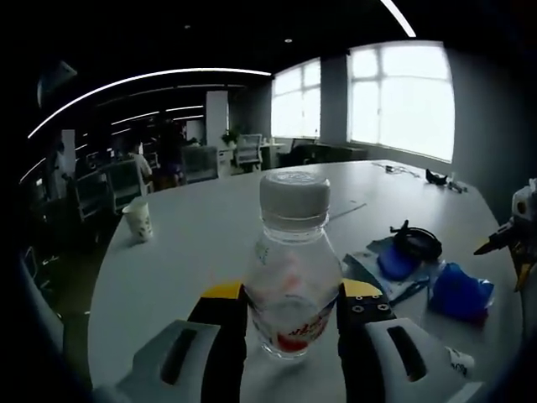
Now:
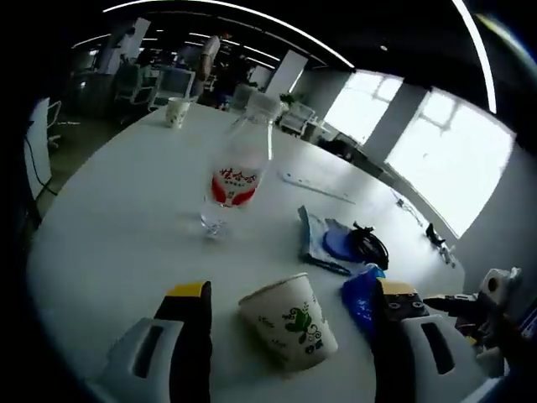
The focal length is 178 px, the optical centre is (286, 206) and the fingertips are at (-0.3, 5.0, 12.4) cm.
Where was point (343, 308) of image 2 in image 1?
[446, 318]
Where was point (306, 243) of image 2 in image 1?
[380, 291]
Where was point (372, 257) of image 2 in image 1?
[427, 251]
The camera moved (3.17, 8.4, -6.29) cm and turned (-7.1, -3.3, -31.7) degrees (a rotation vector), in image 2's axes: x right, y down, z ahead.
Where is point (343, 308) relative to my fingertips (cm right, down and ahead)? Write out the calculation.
Same point in image 1: (446, 318)
Lens distortion: too large to triangulate
Estimated depth ≈ 21.4 cm
Right of the camera ≈ 8.2 cm
Down from the camera ≈ 14.5 cm
Offset = (right, down, depth) − fingertips = (8.2, 14.5, 21.4) − (-0.3, 5.0, 12.4) = (8.5, 9.5, 9.0) cm
Between the fingers? no
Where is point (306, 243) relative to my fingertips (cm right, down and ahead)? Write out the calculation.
Same point in image 1: (380, 291)
Lens distortion: too large to triangulate
Estimated depth ≈ 27.1 cm
Right of the camera ≈ 3.2 cm
Down from the camera ≈ 5.6 cm
Offset = (right, down, depth) − fingertips = (3.2, 5.6, 27.1) − (-0.3, 5.0, 12.4) = (3.5, 0.6, 14.7) cm
Between the fingers? no
